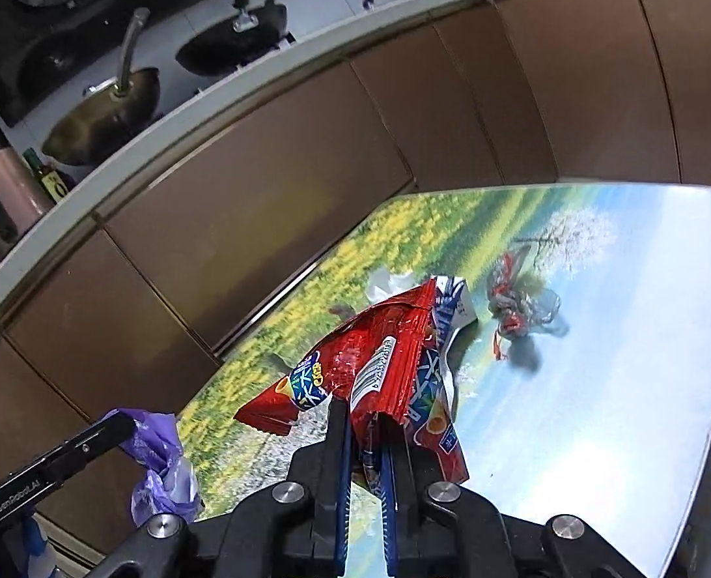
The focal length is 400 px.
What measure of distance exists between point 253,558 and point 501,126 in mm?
1159

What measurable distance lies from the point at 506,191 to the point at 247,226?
17.00 inches

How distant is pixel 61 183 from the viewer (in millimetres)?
782

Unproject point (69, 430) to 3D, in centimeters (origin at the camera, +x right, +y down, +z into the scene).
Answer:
(-51.2, 24.2, 54.7)

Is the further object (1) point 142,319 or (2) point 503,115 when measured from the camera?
(2) point 503,115

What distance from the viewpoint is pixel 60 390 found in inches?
21.03

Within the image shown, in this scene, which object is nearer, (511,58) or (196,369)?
(196,369)

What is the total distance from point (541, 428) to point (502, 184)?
36.40 inches

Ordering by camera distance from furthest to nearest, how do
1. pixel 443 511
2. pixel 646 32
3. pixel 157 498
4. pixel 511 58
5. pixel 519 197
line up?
pixel 511 58
pixel 646 32
pixel 519 197
pixel 157 498
pixel 443 511

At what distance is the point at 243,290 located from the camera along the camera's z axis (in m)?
0.701

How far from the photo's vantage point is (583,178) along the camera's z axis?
44.62 inches

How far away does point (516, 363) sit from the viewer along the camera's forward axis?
1.023 feet

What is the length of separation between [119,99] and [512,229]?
0.770 metres

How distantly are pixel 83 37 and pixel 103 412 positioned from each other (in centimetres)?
102.8

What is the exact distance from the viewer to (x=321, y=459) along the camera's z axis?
0.089 m

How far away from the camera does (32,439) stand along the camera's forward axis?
0.500 metres

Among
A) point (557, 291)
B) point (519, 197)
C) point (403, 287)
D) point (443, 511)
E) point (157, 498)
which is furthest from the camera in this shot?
point (519, 197)

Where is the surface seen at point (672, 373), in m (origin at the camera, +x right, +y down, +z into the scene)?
(0.230, 0.058, 0.219)

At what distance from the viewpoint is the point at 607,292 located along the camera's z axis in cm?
31.1

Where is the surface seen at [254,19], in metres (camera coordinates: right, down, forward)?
(-0.236, -0.629, 0.759)

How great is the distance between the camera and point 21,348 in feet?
1.598

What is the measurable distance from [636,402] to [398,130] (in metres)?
0.740

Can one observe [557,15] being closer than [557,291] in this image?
No
